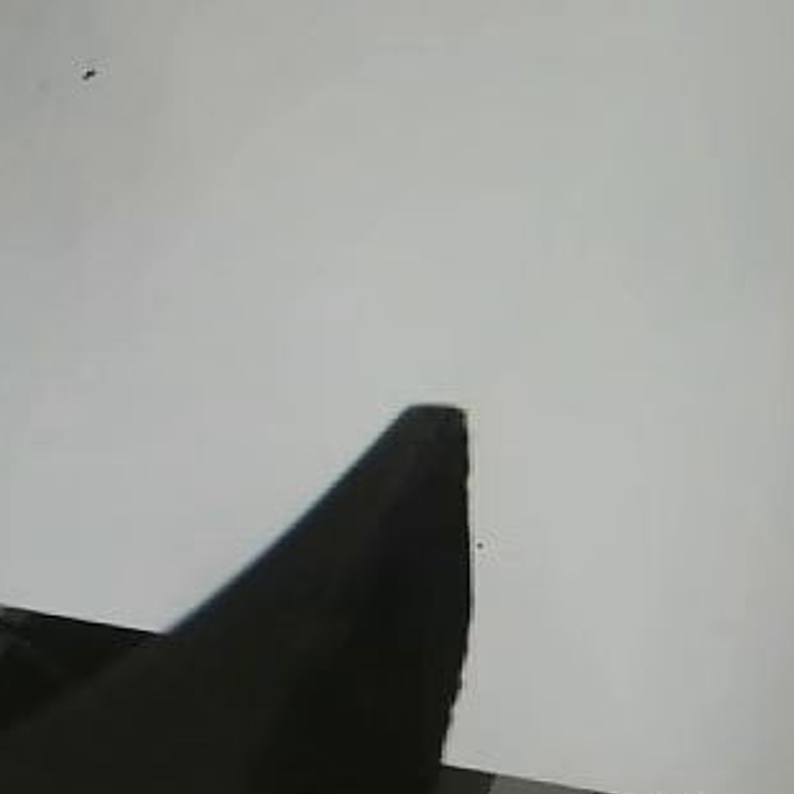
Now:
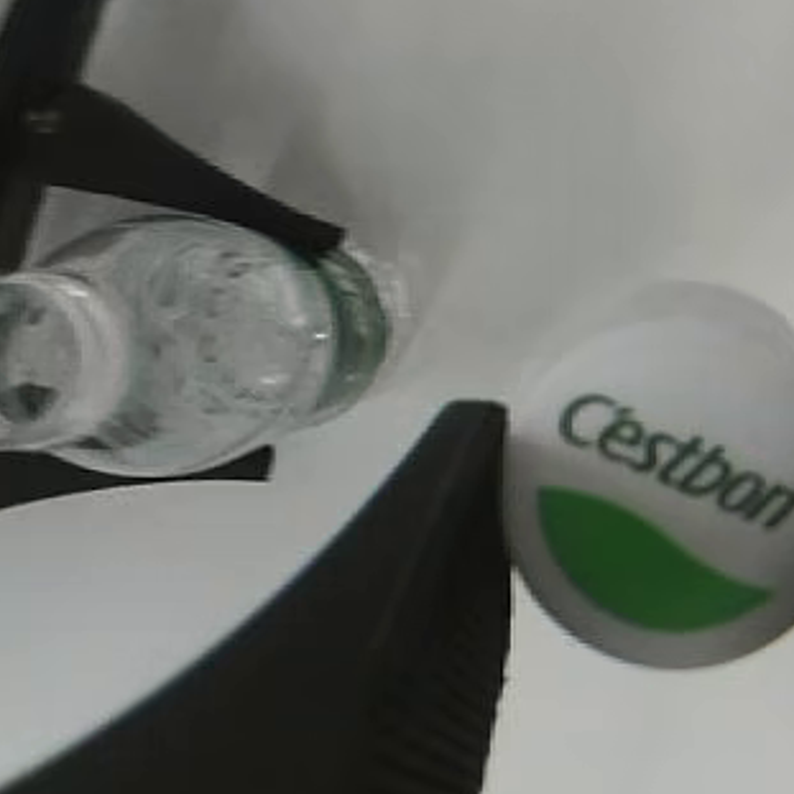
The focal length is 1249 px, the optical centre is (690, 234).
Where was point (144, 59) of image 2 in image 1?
out of view
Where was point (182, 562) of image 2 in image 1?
out of view
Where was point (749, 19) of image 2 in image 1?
out of view
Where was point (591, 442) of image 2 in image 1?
out of view
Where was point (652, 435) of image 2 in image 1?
out of view
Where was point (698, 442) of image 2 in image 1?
out of view
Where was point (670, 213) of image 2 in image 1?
out of view
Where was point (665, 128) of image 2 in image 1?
out of view
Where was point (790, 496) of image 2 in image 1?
out of view
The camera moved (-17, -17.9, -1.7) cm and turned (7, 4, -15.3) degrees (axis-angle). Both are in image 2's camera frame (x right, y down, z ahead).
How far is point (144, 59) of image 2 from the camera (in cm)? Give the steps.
In image 1: out of view, so can't triangulate
Depth by eye ≈ 39.0 cm
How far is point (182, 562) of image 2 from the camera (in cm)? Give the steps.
In image 1: out of view, so can't triangulate
Depth by eye ≈ 38.3 cm
